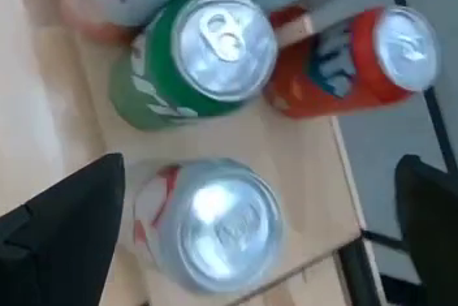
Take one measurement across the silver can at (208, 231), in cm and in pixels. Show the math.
True size ~ 6.4 cm
Edges: (208, 159), (208, 293)
Apparent size = 293 - 159 = 134 px
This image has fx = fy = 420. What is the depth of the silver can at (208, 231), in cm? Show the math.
Distance = focal length * true size / apparent size = 420 * 6.4 / 134 = 20.1 cm
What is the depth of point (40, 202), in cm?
7.6
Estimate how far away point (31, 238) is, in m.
0.062
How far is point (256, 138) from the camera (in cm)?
36.2
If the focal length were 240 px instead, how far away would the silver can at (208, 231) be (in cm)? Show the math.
Distance = focal length * true size / apparent size = 240 * 6.4 / 134 = 11.5 cm
